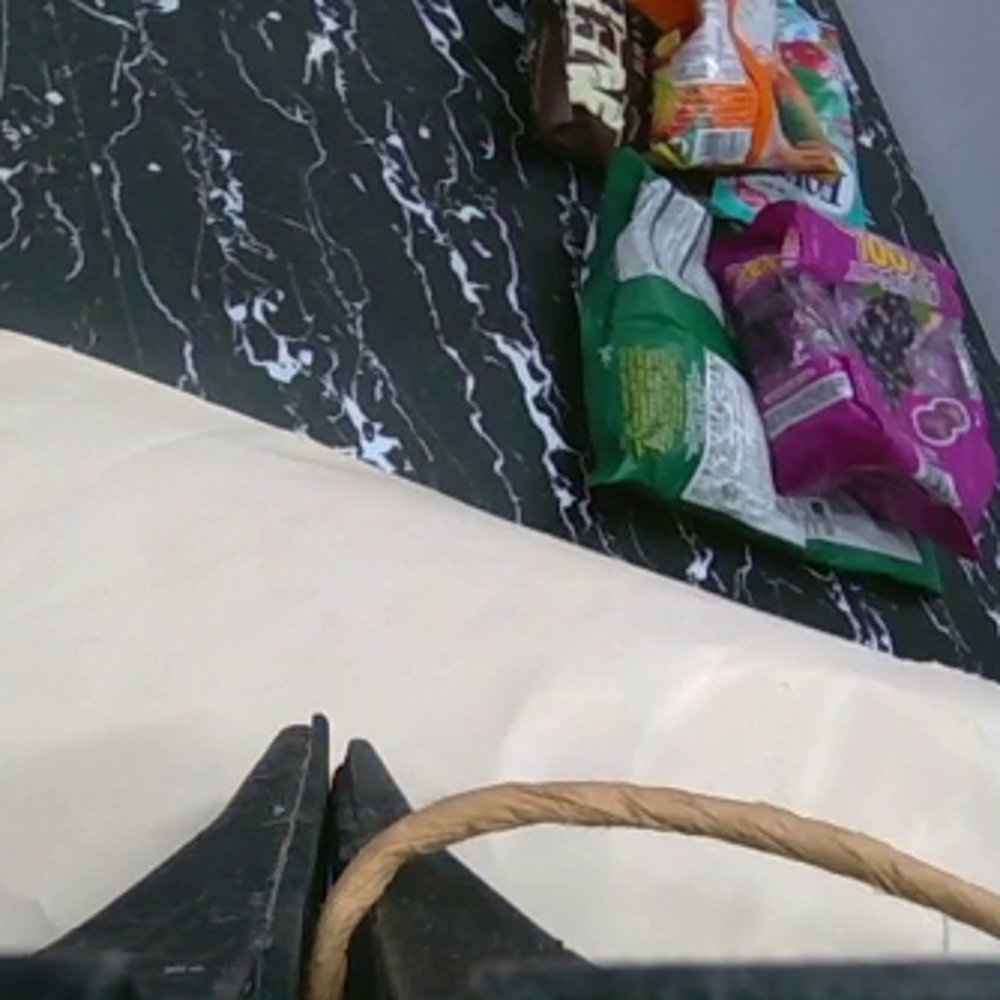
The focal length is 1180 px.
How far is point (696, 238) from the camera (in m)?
0.583
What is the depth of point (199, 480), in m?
0.260
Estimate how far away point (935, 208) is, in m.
0.797
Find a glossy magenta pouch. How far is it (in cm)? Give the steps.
Location: (857, 363)
Edge pixels: (815, 211), (911, 529)
Size in the image = sqrt((911 - 815)**2 + (529 - 211)**2) = 332 px
True size ~ 16.8 cm
Distance from the camera = focal length * true size / size in the image = 1180 * 16.8 / 332 = 59.7 cm
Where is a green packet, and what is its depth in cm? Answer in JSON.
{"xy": [678, 432], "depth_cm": 52.6}
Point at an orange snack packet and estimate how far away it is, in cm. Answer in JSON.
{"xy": [732, 109], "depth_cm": 59.8}
